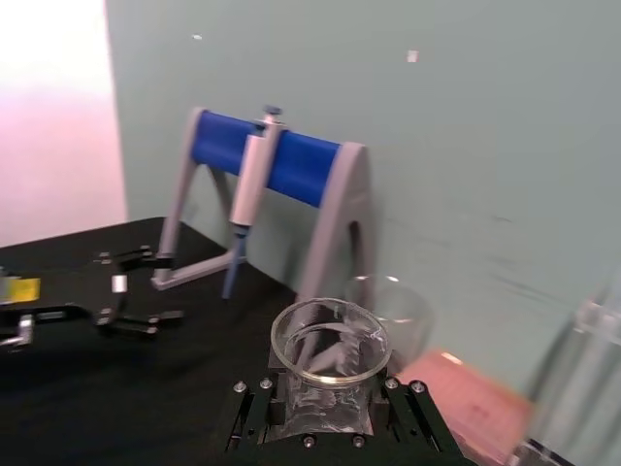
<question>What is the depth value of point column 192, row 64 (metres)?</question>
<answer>about 0.694 metres</answer>
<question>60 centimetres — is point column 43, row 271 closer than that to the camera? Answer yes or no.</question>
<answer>yes</answer>
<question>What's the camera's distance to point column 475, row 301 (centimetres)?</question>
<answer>about 41.4 centimetres</answer>
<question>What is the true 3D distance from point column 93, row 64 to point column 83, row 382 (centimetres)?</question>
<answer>about 80.5 centimetres</answer>
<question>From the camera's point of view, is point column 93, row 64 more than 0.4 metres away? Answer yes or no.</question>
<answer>yes</answer>
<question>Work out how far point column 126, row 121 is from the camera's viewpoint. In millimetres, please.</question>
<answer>about 959 millimetres</answer>
